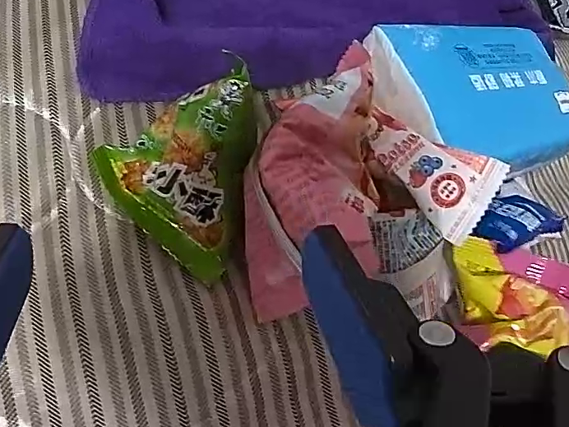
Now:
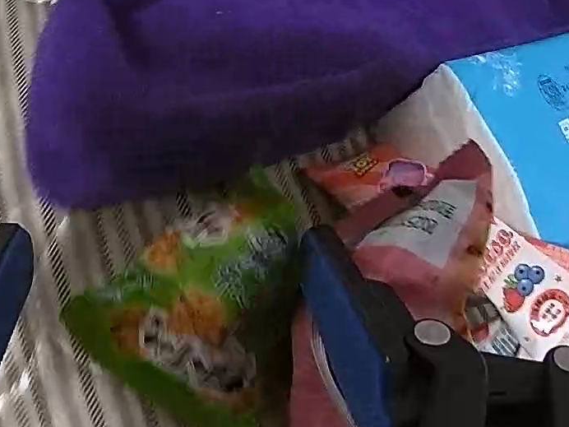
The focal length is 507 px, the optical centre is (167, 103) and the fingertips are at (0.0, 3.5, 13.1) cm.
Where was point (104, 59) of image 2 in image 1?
[139, 6]
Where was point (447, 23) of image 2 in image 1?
[401, 19]
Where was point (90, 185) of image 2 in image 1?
[118, 90]
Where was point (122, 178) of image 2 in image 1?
[141, 82]
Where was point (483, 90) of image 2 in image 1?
[404, 45]
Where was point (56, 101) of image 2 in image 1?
[101, 32]
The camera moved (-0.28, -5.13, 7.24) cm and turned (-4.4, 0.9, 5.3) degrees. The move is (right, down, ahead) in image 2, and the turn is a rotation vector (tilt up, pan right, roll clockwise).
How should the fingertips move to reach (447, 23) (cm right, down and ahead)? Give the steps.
In image 1: (401, 19)
Lens distortion: large, but it has little effect on this depth
With the camera's turn undone = (401, 19) rotated by (4.4, -0.9, -5.3) degrees = (385, -42)
Shift in y = -42 − 23 = -65 px
Pixels from centre = -42 − 103 = -145 px
Depth = (focal length × move down − pixels from centre × move ahead) / shift = (507 × (-5.13) − (-145) × 7.24) / (-65) = (-2600.91 − (-1049.8)) / (-65) = -1551.11 / (-65) = 23.9 cm
Right of the camera ≈ 15.0 cm
Down from the camera ≈ -4.3 cm
From the fingertips = (right, down, depth) − fingertips = (15.0, -4.3, 23.9) − (0.0, 3.5, 13.1) = (15.0, -7.8, 10.8) cm
Between the fingers? no
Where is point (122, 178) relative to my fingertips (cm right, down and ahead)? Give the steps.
In image 1: (141, 82)
Lens distortion: small
With the camera's turn undone = (141, 82) rotated by (4.4, -0.9, -5.3) degrees = (129, 46)
Shift in y = 46 − 178 = -132 px
Pixels from centre = 46 − 103 = -57 px
Depth = (focal length × move down − pixels from centre × move ahead) / shift = (507 × (-5.13) − (-57) × 7.24) / (-132) = (-2600.91 − (-412.68)) / (-132) = -2188.23 / (-132) = 16.6 cm
Right of the camera = (x − centre x) × depth / focal length = (122 − 167) × 16.6 / 507 = -1.5 cm
Down from the camera = (y − centre y) × depth / focal length = (178 − 103) × 16.6 / 507 = 2.5 cm
From the fingertips = (right, down, depth) − fingertips = (-1.5, 2.5, 16.6) − (0.0, 3.5, 13.1) = (-1.5, -1.0, 3.5) cm
Between the fingers? no
